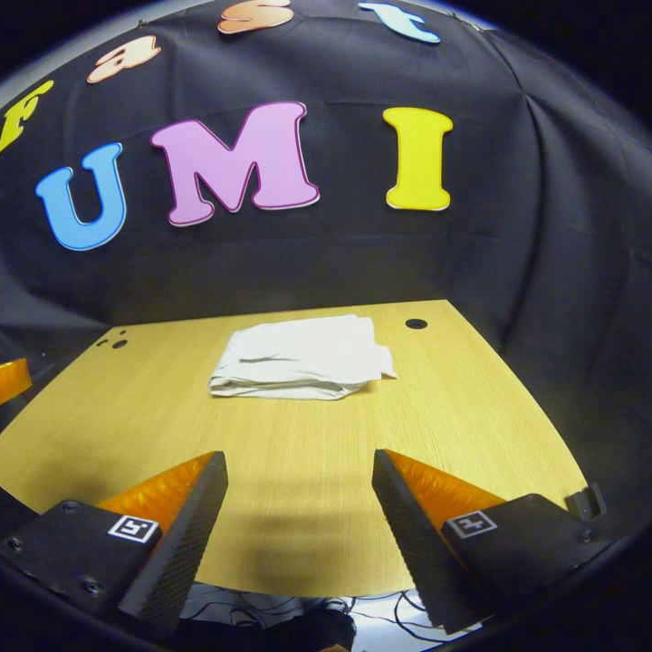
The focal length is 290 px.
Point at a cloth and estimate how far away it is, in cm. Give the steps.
Location: (304, 359)
Endpoints: (215, 370), (389, 352)
Size in the image = sqrt((389 - 215)**2 + (370 - 352)**2) = 175 px
Physical size ~ 34.5 cm
Distance from the camera = focal length * physical size / size in the image = 290 * 34.5 / 175 = 57.2 cm
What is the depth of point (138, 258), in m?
0.689
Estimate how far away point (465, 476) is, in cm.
29.0
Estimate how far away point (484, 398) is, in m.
0.414
